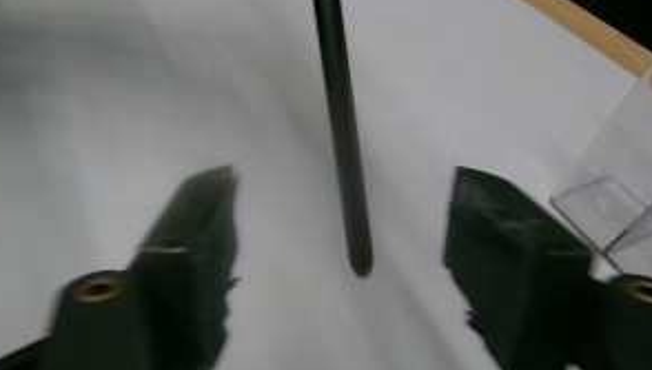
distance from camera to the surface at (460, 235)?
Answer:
Looks like 3.8 in.
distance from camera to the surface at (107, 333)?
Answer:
Looks like 2.3 in.
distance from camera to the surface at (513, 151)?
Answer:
Looks like 12.7 in.
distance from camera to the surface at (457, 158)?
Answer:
Looks like 12.2 in.
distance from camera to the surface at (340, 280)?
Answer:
Looks like 9.3 in.
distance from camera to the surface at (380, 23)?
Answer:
Looks like 16.2 in.
